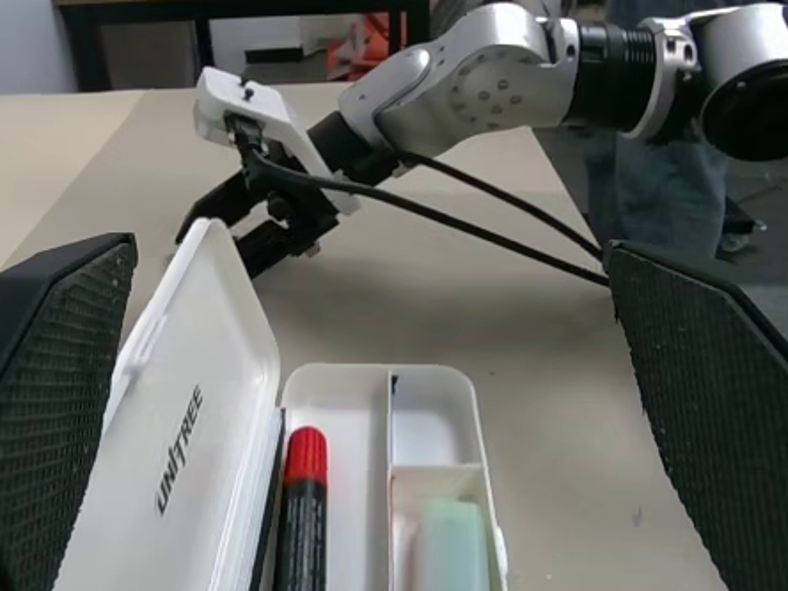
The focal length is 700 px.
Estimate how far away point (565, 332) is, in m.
0.357
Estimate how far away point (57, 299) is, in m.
0.074
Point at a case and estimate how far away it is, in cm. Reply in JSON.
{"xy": [169, 552], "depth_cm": 20.9}
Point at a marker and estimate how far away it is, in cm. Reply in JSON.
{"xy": [299, 574], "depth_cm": 23.2}
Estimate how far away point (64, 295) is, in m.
0.076
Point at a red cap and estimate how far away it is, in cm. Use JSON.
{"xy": [307, 462], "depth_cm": 27.6}
